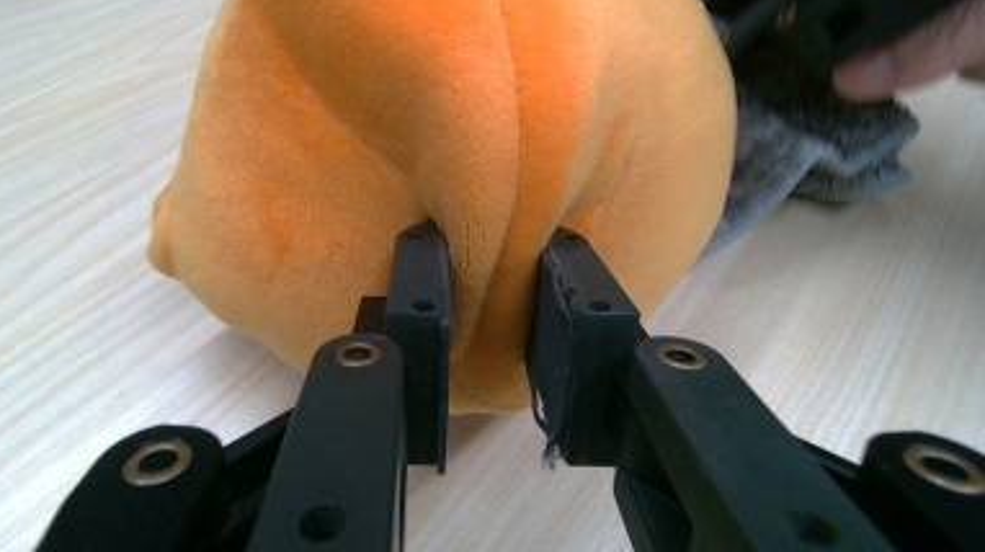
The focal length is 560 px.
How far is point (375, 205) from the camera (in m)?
0.099
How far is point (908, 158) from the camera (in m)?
0.237
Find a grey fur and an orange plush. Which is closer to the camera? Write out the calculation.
Grey fur: at (795, 148), depth ≈ 18.0 cm
Orange plush: at (460, 99), depth ≈ 10.0 cm
Comparison: 10.0 < 18.0
Answer: orange plush
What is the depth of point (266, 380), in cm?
15.9
